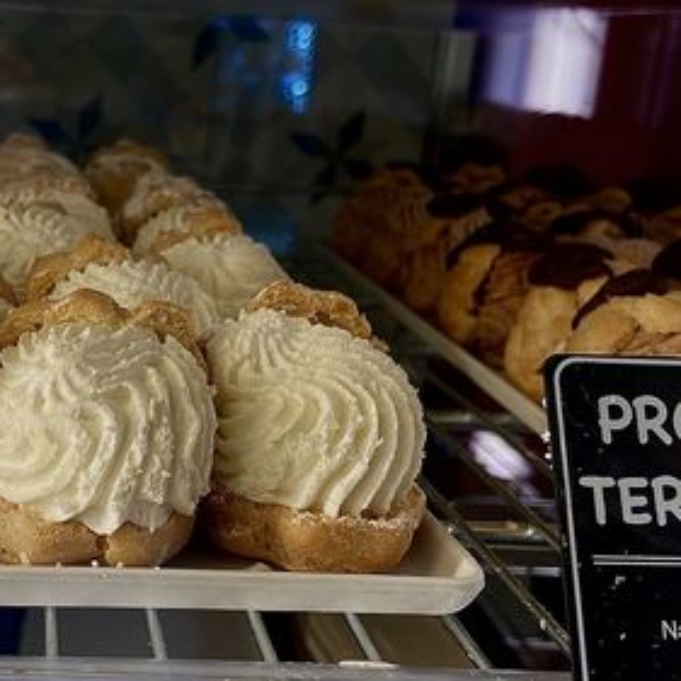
So how far away from us is the cream puff seen at (311, 437) in this picture? Reply in plain English. The depth is 24.5 inches.
How far is the chocolate-topped pastry seen at (551, 308) from me, looking through this camera? Reply in plain English. Estimated at 33.4 inches.
Estimate depth: the pastry tray seen at (447, 347). Reply in plain English. Somewhere near 35.2 inches.
Depth reading at the point at (374, 558)? Reply in plain English. 24.2 inches from the camera.
the depth at the point at (650, 493)? Reply in plain English. It's roughly 22.4 inches from the lens.
Which of the two, the point at (122, 362) or the point at (611, 134), is further from the camera? Reply in plain English. The point at (611, 134) is further away.
how far apart the point at (122, 362) and the cream puff seen at (311, 437)
Reply in plain English. Around 2.4 inches.
